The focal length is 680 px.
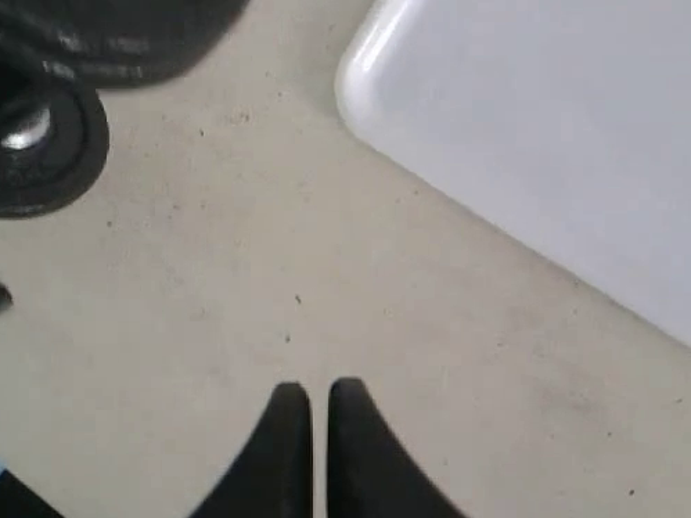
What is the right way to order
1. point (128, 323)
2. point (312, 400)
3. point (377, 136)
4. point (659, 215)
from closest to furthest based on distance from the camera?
1. point (312, 400)
2. point (659, 215)
3. point (377, 136)
4. point (128, 323)

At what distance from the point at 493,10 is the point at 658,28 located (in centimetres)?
7.1

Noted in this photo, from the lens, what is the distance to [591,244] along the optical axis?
31.6 centimetres

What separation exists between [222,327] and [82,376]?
0.09 m

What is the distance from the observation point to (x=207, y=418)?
0.37 meters

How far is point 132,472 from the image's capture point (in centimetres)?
38.8

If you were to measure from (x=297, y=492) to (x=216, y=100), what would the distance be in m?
0.30

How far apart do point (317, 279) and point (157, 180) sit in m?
0.11

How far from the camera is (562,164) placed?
31.7 centimetres

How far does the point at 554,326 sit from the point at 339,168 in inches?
5.03

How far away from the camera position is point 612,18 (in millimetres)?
308

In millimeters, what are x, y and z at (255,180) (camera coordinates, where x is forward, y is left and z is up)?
(356, 47, 41)

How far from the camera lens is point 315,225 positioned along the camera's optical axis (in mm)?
350

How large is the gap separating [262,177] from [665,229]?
19.2 cm

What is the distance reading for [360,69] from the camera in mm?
333

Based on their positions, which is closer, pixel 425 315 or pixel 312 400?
pixel 312 400

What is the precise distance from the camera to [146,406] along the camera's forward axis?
38.2cm

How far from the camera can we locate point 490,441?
336 mm

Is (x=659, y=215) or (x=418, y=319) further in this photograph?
(x=418, y=319)

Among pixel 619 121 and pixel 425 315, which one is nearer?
pixel 619 121

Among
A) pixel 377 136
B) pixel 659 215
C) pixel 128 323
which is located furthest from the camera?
pixel 128 323

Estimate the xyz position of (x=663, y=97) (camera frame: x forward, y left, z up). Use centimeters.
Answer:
(30.6, -13.8, 7.0)

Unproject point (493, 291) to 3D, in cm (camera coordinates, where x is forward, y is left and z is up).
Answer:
(33.0, -7.1, -1.5)
